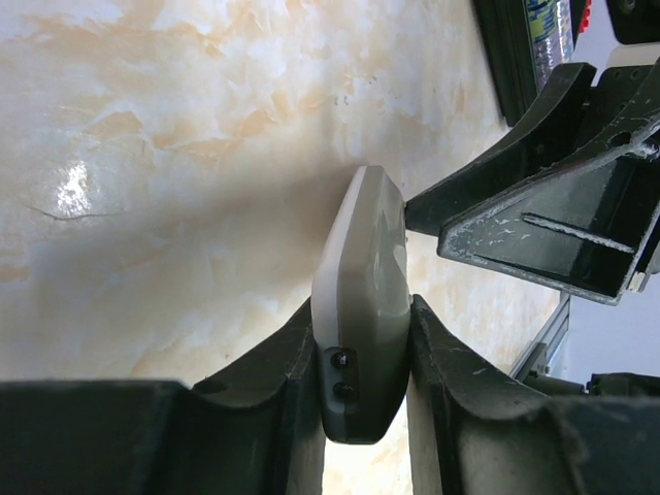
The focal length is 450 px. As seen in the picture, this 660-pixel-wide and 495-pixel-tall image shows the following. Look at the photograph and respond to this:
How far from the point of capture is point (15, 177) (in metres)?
0.11

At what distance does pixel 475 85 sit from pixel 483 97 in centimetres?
1.7

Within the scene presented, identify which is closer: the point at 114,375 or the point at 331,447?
the point at 114,375

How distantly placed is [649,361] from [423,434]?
2.618 ft

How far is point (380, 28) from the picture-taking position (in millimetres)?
219

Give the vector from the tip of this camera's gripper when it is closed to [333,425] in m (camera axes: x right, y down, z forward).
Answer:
(-0.011, 0.022, -0.045)

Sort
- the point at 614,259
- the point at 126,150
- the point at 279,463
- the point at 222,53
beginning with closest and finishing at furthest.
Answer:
the point at 279,463, the point at 126,150, the point at 222,53, the point at 614,259

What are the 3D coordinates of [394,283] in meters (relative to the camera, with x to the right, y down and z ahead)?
(0.016, 0.009, 0.110)

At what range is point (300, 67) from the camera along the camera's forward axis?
17.8 cm

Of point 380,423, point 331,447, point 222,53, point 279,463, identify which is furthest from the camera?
point 331,447

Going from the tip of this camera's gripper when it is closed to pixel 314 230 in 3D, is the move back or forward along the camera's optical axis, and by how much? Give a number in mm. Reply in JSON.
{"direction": "forward", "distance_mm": 46}

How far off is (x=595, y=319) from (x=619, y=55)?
25.23 inches

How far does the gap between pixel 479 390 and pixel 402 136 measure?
7.71 inches

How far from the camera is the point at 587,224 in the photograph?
0.18 meters

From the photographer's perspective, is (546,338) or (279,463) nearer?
(279,463)

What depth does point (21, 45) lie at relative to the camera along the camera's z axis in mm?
106

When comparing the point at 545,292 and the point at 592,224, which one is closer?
the point at 592,224

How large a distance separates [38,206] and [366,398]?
91mm

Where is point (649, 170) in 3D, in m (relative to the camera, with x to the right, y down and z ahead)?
(0.127, -0.031, 0.167)

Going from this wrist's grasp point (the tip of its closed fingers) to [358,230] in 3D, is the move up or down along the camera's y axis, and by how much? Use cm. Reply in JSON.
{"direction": "up", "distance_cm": 2.4}

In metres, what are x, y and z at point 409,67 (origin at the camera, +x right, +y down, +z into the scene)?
(0.045, -0.100, 0.245)

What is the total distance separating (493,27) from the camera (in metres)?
0.31

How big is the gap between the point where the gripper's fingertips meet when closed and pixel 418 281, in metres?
0.14

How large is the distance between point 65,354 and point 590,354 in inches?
32.49

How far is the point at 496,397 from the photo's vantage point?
2.68 inches

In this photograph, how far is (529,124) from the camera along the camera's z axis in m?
0.21

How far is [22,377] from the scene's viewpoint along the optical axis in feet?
0.37
